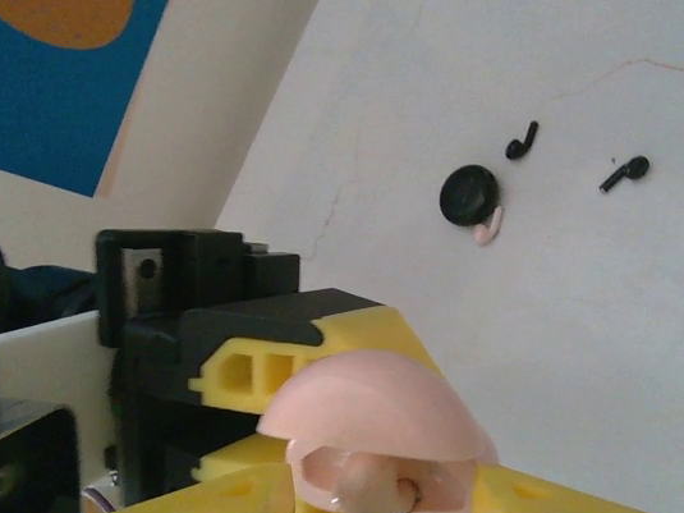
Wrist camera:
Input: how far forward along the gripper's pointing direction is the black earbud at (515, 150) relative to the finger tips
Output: Around 32.3 cm forward.
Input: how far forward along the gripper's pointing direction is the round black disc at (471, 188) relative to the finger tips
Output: Around 31.9 cm forward.
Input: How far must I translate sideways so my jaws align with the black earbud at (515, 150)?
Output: Estimate: 10.1 cm to the right.
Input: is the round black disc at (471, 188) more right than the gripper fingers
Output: yes
